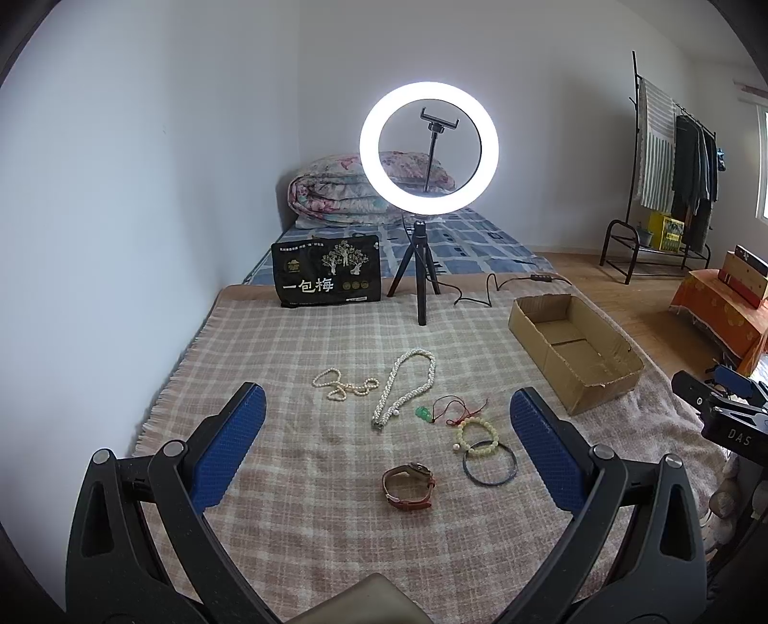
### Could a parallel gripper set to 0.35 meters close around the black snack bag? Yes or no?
Yes

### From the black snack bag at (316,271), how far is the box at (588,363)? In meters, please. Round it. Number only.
0.58

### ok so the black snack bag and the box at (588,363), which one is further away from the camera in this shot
black snack bag

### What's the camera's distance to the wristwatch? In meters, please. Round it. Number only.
0.30

